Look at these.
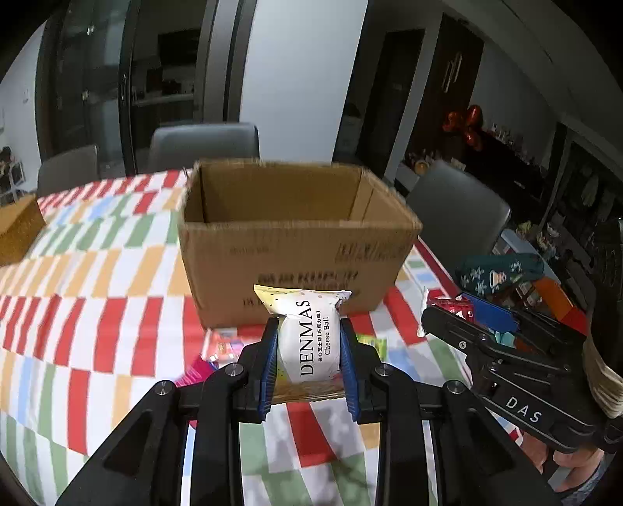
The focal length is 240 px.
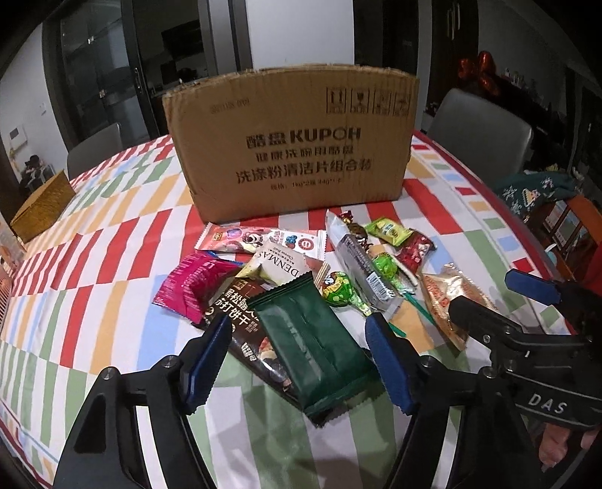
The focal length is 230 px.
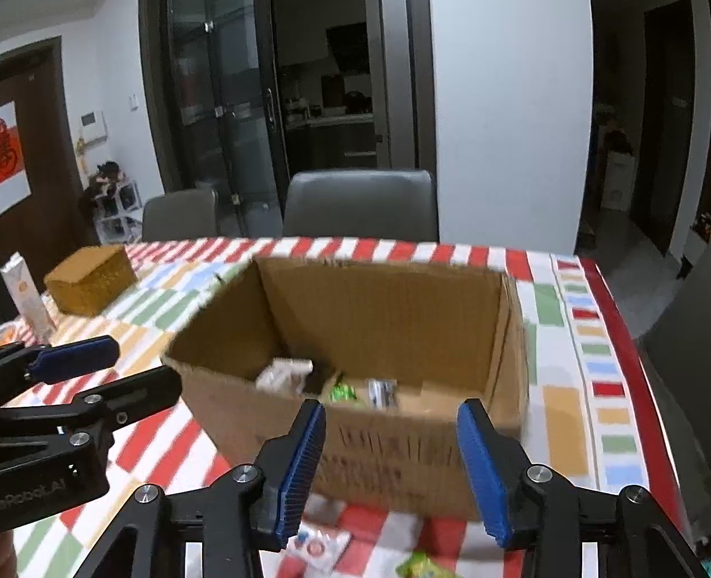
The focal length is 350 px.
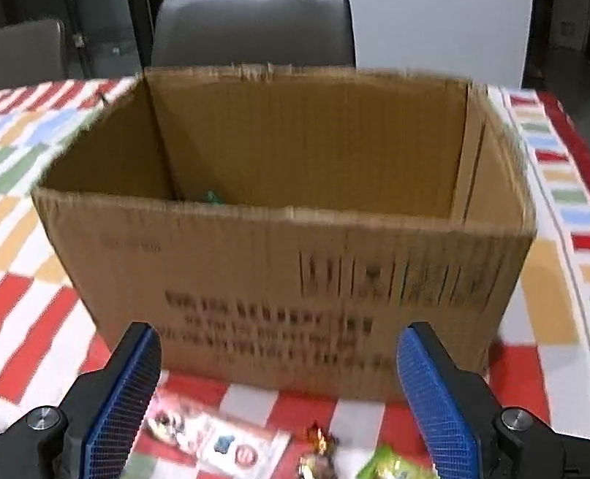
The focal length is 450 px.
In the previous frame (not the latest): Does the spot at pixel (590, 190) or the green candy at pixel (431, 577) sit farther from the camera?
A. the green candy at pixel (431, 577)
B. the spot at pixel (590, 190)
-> B
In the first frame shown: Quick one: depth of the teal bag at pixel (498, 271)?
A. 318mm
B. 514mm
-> B
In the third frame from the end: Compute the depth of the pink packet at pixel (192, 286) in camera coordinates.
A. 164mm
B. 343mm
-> A
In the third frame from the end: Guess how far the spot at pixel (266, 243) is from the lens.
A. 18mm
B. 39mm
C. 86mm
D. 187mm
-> D
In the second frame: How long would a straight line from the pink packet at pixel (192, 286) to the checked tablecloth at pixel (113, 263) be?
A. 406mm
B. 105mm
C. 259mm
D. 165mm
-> D
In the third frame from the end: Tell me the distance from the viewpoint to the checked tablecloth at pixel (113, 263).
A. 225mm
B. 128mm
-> A
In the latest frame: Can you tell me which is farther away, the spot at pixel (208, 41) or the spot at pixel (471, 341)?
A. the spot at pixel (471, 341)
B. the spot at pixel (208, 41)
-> B
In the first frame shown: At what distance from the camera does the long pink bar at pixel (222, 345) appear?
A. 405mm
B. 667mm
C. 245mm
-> C
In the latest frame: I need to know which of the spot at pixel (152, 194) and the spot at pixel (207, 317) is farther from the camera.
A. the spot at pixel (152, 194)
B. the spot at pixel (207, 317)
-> A
